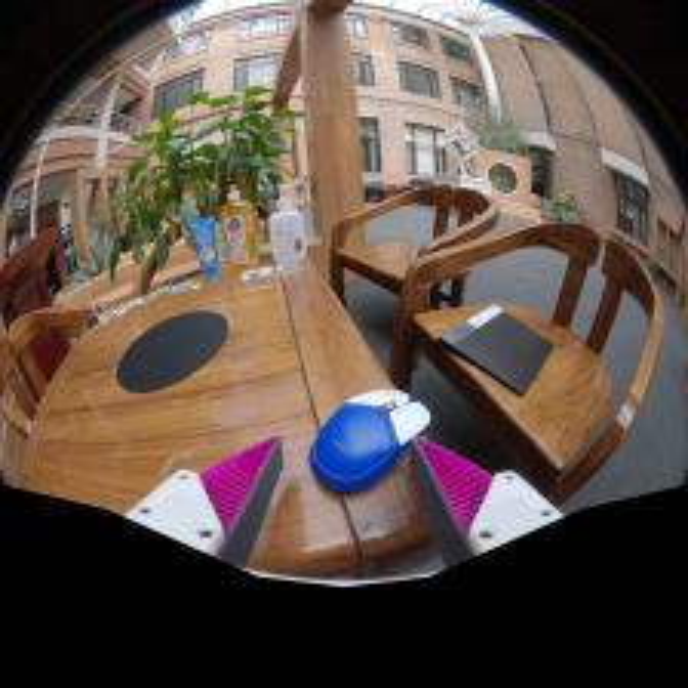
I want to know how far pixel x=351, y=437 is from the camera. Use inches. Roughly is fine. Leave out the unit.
7

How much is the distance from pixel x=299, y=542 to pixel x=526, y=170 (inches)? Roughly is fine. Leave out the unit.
360

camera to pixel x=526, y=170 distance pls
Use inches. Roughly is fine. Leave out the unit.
205

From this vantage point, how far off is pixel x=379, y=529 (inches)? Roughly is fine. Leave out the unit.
6

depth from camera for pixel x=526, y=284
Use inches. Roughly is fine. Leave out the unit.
81

